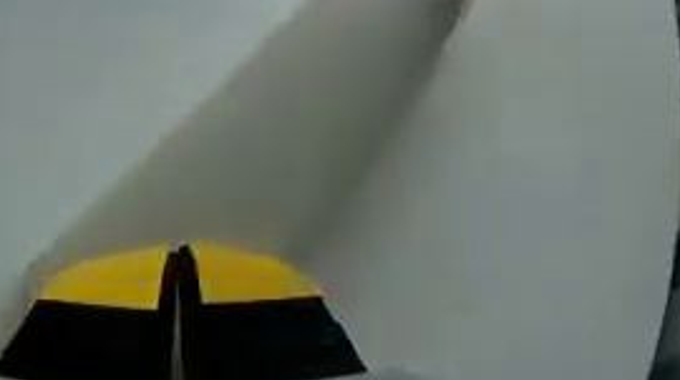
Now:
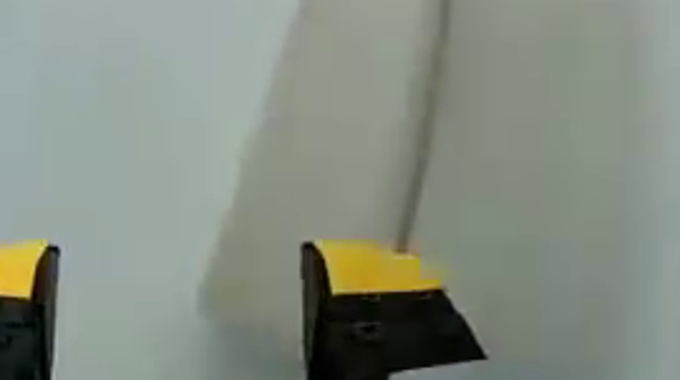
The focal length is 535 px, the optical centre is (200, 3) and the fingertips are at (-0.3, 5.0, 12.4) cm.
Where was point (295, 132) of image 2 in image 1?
[223, 148]
